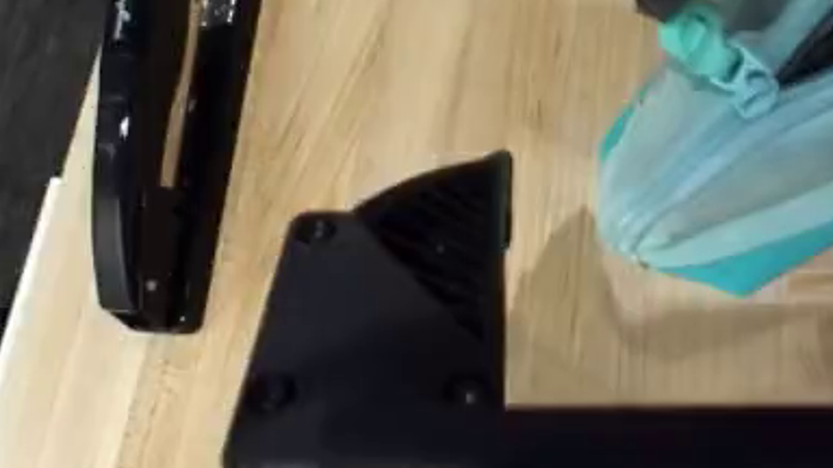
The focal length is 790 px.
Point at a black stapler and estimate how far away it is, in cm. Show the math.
Position in the image: (168, 126)
Endpoints: (97, 121), (234, 146)
Apparent size = √((234 - 97)² + (146 - 121)²) = 139 px
Actual size ≈ 6.0 cm
Distance = focal length × actual size / apparent size = 790 × 6.0 / 139 = 34.1 cm
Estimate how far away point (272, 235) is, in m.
0.357
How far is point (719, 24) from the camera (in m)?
0.198
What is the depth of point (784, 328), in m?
0.267
